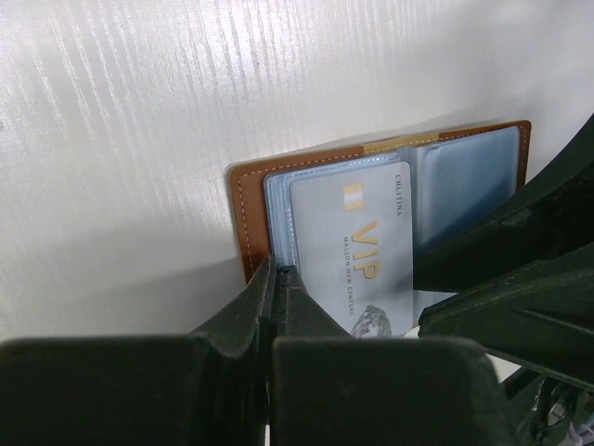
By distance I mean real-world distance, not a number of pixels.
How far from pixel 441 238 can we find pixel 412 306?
1.44 inches

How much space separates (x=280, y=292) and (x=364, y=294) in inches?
2.55

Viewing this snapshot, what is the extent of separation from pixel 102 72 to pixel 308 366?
113mm

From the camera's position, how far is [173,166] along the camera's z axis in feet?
0.41

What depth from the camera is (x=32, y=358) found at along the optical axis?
32 millimetres

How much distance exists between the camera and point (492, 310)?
5.31 inches

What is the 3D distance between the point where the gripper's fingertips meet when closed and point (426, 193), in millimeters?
76

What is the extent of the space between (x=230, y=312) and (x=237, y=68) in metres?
0.08

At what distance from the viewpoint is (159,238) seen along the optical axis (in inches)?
5.07

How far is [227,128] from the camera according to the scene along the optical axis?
0.13 m

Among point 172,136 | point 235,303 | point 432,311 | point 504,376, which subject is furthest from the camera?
point 504,376

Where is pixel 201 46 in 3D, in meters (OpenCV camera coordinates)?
(-0.032, -0.059, 0.118)

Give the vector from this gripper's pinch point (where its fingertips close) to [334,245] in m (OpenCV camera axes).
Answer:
(0.021, -0.011, 0.003)

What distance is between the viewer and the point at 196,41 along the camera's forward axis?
117mm

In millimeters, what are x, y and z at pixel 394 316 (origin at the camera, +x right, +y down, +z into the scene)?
(46, 43, 175)

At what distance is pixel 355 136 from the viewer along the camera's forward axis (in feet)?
0.52

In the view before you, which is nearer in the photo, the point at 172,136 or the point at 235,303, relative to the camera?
the point at 235,303

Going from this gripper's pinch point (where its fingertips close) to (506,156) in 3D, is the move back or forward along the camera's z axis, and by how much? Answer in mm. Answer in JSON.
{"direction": "forward", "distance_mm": 37}

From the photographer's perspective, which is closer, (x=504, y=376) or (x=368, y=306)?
(x=368, y=306)

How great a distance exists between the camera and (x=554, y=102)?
223 millimetres

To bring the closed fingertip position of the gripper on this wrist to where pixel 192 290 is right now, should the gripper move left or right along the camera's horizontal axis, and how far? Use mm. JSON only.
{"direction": "left", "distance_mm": 35}

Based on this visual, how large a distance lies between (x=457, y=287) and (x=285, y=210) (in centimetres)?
9.6

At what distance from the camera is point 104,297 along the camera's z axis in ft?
0.41

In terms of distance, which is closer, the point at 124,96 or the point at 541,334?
the point at 124,96

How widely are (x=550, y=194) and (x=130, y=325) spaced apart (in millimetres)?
176

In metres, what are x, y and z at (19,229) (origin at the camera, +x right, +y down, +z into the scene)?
(-0.084, 0.001, 0.108)

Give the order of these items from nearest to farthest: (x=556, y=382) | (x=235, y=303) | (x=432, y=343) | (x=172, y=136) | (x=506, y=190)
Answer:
(x=432, y=343)
(x=235, y=303)
(x=172, y=136)
(x=506, y=190)
(x=556, y=382)
